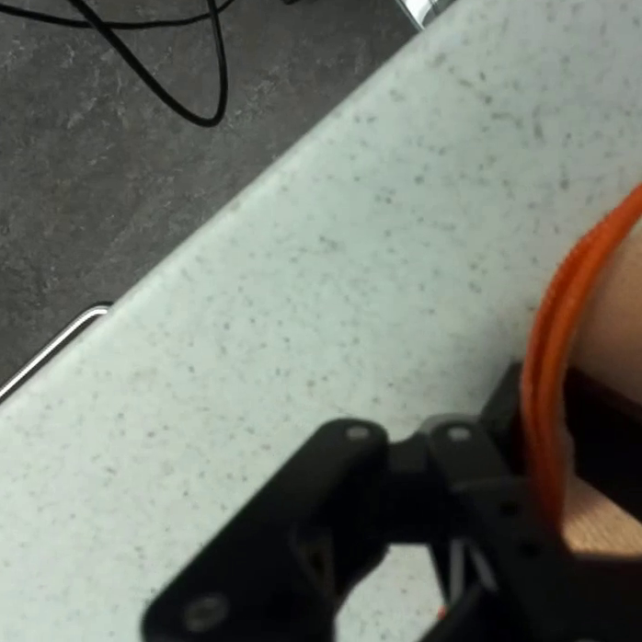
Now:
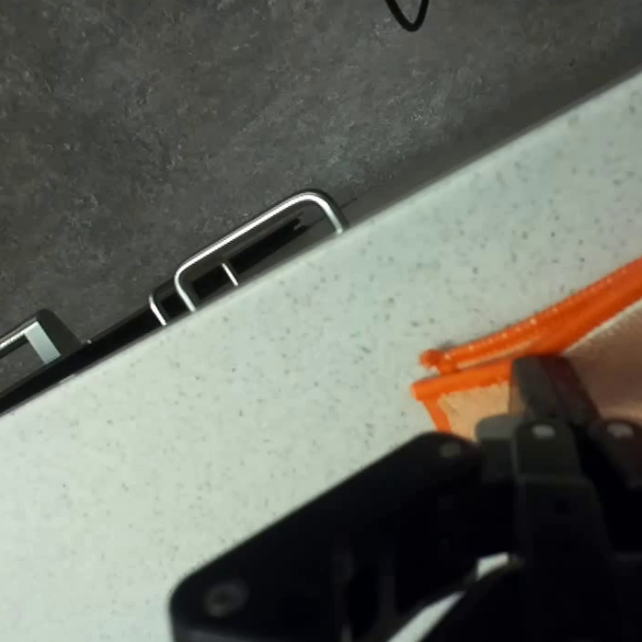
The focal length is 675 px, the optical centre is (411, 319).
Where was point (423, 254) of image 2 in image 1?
[133, 361]
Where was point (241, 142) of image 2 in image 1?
[115, 252]
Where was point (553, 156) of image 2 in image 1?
[222, 244]
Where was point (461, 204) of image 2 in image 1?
[153, 305]
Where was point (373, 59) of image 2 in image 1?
[232, 151]
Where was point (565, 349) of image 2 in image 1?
moved
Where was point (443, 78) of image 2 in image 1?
hidden
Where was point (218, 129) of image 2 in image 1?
[89, 244]
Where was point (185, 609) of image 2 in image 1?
on the gripper
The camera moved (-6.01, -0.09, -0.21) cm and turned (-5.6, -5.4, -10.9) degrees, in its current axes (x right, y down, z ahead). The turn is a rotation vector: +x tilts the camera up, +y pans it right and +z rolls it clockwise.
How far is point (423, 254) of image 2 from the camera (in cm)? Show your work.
Match in image 1: (133, 361)
Lens distortion: small
Without the rotation = (133, 361) rotated by (5.6, 5.4, 10.9) degrees = (207, 249)
Disparity in x = 207 - 423 = -216 px
Pixels from centre = 207 - 411 = -204 px
Depth = (focal length * move right - pixels from centre * move ahead) / disparity = (675 * (-6.01) - (-204) * (-0.21)) / (-216) = (-4056.75 - 42.84) / (-216) = -4099.59 / (-216) = 19.0 cm
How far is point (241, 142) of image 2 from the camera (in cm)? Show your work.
Match in image 1: (115, 252)
Lens distortion: small
Without the rotation = (115, 252) rotated by (5.6, 5.4, 10.9) degrees = (207, 140)
Disparity in x = 207 - 241 = -34 px
Pixels from centre = 207 - 411 = -204 px
Depth = (focal length * move right - pixels from centre * move ahead) / disparity = (675 * (-6.01) - (-204) * (-0.21)) / (-34) = (-4056.75 - 42.84) / (-34) = -4099.59 / (-34) = 120.6 cm
